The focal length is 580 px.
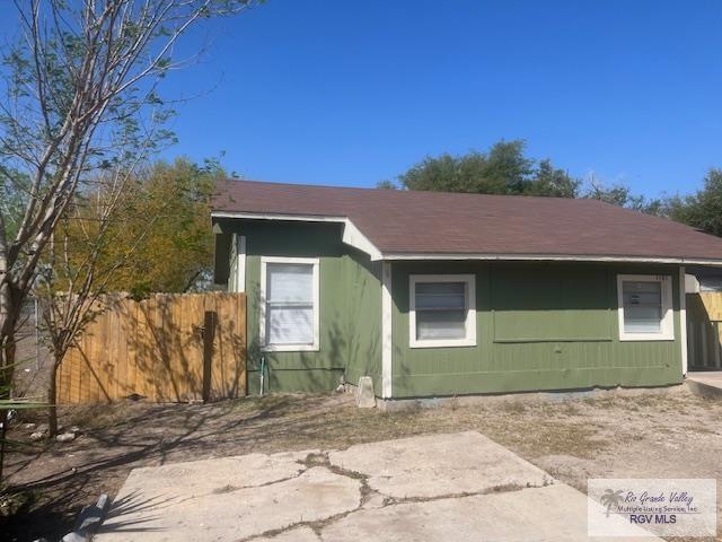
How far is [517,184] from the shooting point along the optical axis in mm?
32312

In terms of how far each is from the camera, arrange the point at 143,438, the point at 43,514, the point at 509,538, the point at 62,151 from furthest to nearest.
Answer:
the point at 143,438
the point at 62,151
the point at 43,514
the point at 509,538

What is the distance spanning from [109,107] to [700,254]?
376 inches

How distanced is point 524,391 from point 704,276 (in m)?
10.2

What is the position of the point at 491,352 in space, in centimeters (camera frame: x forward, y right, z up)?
(941, 212, -133)

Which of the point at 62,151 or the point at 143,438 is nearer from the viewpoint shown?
the point at 62,151

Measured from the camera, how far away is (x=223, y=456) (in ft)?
22.1

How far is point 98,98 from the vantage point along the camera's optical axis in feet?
21.0

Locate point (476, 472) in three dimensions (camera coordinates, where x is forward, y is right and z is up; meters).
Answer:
(5.82, 1.16, -2.02)

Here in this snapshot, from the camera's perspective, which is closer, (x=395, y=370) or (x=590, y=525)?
(x=590, y=525)

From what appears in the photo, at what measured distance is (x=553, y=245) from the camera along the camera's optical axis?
9.61 m

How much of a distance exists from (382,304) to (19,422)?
548 centimetres

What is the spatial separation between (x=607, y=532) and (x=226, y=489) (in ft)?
11.0

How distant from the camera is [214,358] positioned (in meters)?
10.1

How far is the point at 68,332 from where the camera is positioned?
7.78 meters

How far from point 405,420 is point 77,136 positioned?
5605mm

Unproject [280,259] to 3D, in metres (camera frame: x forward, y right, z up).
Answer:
(10.45, -1.46, 0.21)

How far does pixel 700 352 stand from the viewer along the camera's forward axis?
1237cm

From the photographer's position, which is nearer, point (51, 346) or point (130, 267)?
point (51, 346)

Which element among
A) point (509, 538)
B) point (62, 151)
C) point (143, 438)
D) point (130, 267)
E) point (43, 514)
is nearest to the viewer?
point (509, 538)

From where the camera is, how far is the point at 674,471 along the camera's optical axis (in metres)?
5.93

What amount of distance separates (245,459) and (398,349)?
3213 mm

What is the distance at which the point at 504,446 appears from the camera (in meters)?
6.89
